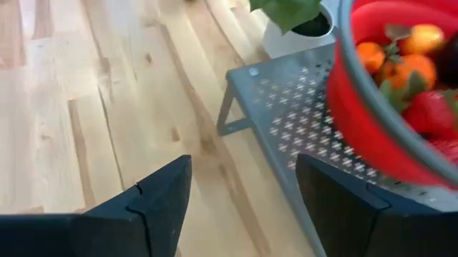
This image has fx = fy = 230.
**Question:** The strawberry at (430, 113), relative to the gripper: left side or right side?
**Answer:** It's right for the strawberry at (430, 113).

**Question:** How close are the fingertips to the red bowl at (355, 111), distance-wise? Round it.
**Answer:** It measures 4 inches.

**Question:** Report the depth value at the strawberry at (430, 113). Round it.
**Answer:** I'd say 7 inches.

